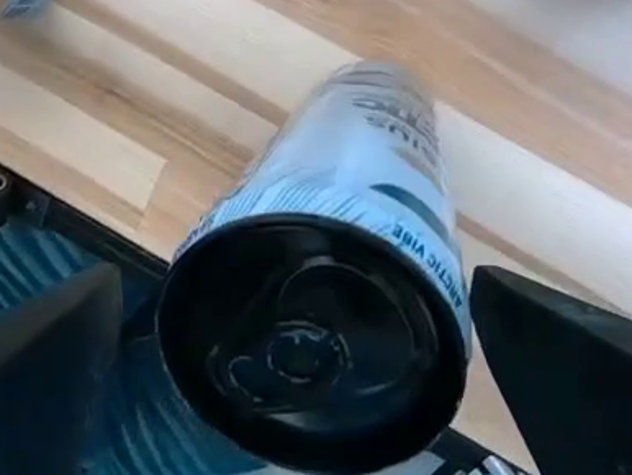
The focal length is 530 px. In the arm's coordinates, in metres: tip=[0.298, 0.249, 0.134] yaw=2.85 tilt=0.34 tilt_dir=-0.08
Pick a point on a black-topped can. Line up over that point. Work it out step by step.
Black-topped can: at (313, 316)
Going straight down, the gripper lands at: (297, 290)
Offset right in the picture ≈ 0.007 m
Offset up in the picture ≈ 0.005 m (measured in the arm's xy plane; from this camera angle, the point appears below the landing spot)
Picture right, in the arm's axes = (cos(yaw), sin(yaw)) = (cos(2.85), sin(2.85)) = (-0.958, 0.287)
Picture up, in the arm's axes = (-sin(yaw), cos(yaw)) = (-0.287, -0.958)
Move = offset right × picture right + offset up × picture up = 0.007 × (-0.958, 0.287) + 0.005 × (-0.287, -0.958) = (-0.008, -0.003) m
Goal = tip + move = (0.298, 0.249) + (-0.008, -0.003) = (0.290, 0.246) m
Distance to move = √((-0.008)² + (-0.003)²) = 0.009 m
Lined up before moving (within 0.02 m)? 0.009 < 0.02, so yes
